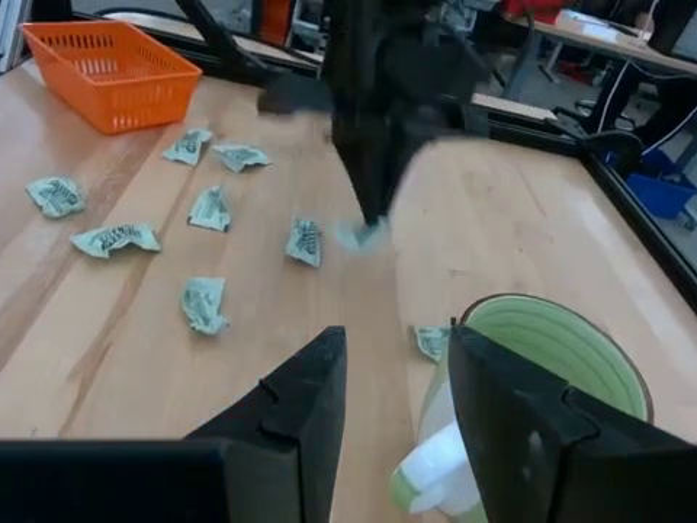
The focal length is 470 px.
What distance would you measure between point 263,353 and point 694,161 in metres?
3.172

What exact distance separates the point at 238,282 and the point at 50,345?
123 mm

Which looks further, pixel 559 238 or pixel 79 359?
pixel 559 238

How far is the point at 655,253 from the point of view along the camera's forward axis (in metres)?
0.509

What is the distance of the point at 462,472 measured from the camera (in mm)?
184

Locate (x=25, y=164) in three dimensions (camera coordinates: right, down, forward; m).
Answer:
(-0.270, -0.081, 0.391)

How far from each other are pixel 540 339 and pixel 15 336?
0.296m

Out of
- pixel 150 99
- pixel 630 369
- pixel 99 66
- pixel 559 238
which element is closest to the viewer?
pixel 630 369

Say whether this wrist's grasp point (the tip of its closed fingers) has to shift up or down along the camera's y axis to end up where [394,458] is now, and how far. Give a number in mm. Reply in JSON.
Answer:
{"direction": "down", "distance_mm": 93}

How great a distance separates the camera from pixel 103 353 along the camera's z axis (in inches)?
10.83

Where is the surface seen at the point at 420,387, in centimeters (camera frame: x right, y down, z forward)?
(4.8, 8.3, 31.0)

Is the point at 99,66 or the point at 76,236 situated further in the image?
the point at 99,66

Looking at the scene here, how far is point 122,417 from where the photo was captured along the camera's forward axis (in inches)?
9.82

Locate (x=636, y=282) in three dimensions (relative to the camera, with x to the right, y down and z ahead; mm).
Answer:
(289, 21, 465)

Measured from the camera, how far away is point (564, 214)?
540mm

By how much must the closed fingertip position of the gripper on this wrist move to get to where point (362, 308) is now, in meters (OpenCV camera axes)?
(-0.001, 0.016, 0.244)

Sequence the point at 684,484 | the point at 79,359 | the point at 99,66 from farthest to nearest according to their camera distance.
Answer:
the point at 99,66
the point at 79,359
the point at 684,484

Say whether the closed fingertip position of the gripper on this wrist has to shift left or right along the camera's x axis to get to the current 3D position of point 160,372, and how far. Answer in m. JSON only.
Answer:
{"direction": "left", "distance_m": 0.122}

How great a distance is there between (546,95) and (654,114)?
901 mm

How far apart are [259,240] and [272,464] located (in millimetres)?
349

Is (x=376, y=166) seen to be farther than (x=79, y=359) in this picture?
Yes

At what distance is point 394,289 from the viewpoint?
0.377 metres

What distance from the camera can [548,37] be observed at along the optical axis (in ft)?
6.700

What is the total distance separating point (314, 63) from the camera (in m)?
0.700

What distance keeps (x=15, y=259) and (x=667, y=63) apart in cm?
256.3

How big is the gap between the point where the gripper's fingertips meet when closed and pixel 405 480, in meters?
0.101

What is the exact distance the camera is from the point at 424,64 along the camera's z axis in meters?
0.299
